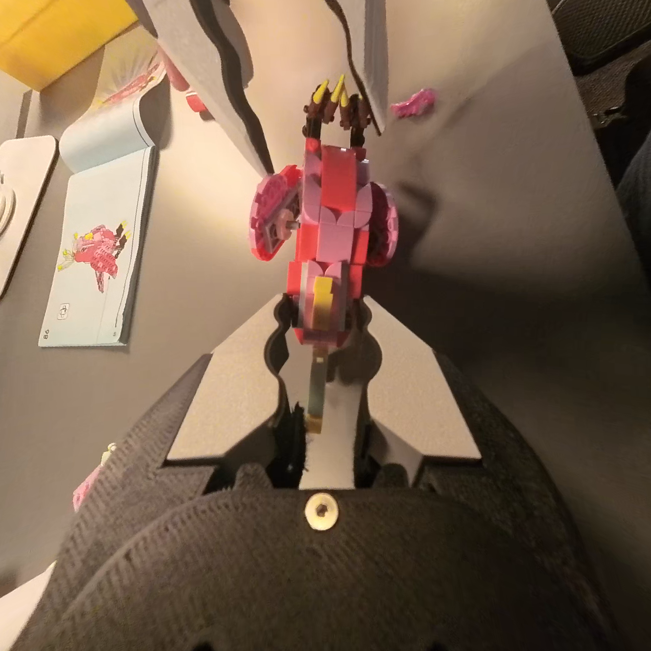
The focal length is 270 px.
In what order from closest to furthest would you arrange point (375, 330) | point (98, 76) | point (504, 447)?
point (504, 447) → point (375, 330) → point (98, 76)

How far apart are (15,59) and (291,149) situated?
43.6 cm

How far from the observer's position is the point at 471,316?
0.149 m

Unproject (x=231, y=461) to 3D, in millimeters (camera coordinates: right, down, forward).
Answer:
(-22, 31, 63)

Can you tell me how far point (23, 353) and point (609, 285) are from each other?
482mm

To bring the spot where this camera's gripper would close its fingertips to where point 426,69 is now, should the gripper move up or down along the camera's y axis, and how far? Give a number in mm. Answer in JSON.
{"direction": "up", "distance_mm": 158}

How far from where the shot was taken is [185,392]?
0.259ft

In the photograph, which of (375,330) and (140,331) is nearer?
(375,330)

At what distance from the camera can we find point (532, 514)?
0.176 ft

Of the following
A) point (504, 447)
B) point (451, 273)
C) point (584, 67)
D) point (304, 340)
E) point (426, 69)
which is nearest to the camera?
point (504, 447)

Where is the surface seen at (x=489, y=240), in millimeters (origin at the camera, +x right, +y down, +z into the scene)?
(92, -48, 152)

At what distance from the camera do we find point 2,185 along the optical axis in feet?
1.182

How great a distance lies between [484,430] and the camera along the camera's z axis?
0.069 meters

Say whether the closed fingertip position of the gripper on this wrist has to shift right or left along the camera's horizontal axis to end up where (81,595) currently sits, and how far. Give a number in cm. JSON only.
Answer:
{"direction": "left", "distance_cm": 3.7}

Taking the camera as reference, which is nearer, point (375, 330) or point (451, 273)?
point (375, 330)

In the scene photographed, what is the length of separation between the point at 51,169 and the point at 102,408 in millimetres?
324

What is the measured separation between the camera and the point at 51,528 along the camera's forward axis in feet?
0.746

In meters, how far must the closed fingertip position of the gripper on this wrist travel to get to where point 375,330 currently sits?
0.053

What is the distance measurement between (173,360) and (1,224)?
346 millimetres

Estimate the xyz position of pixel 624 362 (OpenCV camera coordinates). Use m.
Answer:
(0.135, 0.017, 0.123)

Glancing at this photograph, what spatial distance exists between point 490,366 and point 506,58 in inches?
7.39

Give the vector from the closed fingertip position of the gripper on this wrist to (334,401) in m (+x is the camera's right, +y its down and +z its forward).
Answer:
(0.005, 0.062, 0.014)

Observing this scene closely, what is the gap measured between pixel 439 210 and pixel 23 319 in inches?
16.79

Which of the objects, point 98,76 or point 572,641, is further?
point 98,76

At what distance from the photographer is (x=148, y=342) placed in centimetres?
22.8

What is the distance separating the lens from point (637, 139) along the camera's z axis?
0.716ft

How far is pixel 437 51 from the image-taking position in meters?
0.184
